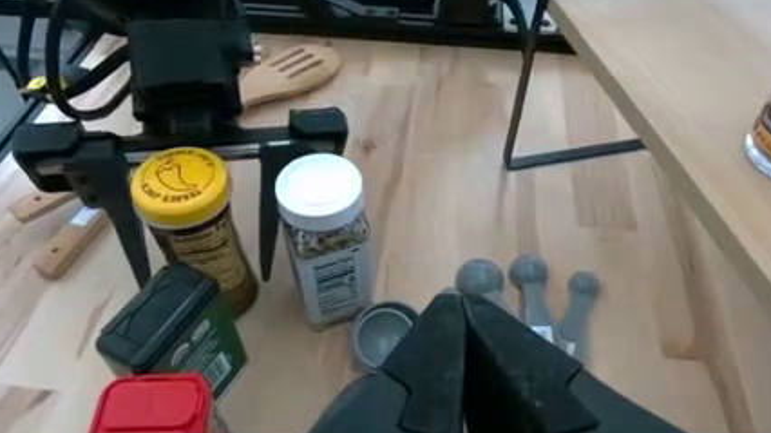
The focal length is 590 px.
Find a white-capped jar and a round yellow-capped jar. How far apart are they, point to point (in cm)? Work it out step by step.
White-capped jar: pixel (321, 232), depth ≈ 30.1 cm
Round yellow-capped jar: pixel (194, 220), depth ≈ 29.1 cm
Offset across the image ≈ 6.2 cm
Depth offset = 30.1 − 29.1 = 1.0 cm
Distance = √(offset across the image² + depth offset²) = √(6.2² + 1.0²) = 6.3 cm
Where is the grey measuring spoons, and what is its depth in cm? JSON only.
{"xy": [527, 287], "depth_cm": 38.2}
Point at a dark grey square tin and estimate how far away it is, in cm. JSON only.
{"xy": [171, 332], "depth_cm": 27.7}
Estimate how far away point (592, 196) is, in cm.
44.3
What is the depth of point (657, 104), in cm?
28.2
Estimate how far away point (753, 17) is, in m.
0.34
